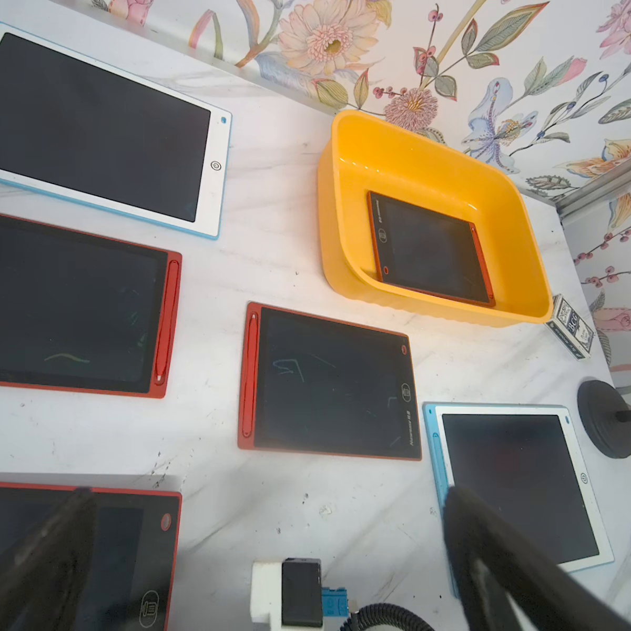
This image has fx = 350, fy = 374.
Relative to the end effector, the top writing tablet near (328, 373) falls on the right.
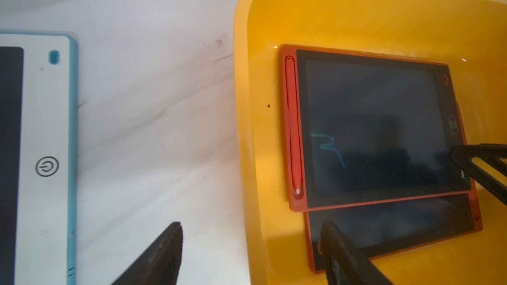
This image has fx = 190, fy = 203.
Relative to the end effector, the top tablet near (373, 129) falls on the right.
